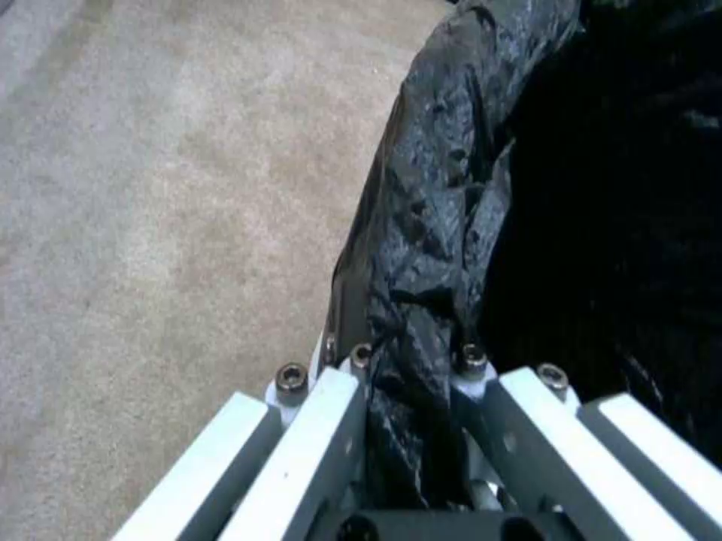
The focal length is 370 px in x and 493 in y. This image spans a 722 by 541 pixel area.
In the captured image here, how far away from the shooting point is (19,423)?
0.334 m

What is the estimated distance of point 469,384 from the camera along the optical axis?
0.102 m

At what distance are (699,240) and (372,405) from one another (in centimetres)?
18.5

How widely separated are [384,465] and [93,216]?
0.510 meters

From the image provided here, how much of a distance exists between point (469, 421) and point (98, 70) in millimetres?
720

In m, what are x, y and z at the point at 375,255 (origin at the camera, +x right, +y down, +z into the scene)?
(0.004, -0.003, 0.109)

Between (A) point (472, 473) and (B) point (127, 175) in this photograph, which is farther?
(B) point (127, 175)

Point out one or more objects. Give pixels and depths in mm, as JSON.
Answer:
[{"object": "black bag", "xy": [429, 248], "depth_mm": 108}]

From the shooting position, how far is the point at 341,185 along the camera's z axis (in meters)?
0.631

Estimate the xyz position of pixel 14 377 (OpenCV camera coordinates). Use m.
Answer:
(-0.337, 0.080, 0.351)

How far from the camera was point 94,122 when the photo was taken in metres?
0.532

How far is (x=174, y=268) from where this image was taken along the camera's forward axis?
0.458m

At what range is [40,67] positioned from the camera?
55.1 centimetres

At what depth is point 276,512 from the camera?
0.061 meters

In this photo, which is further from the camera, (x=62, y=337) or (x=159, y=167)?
(x=159, y=167)

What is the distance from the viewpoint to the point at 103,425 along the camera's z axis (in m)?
0.354

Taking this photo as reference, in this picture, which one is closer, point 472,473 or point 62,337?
point 472,473

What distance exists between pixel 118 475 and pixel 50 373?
109 millimetres
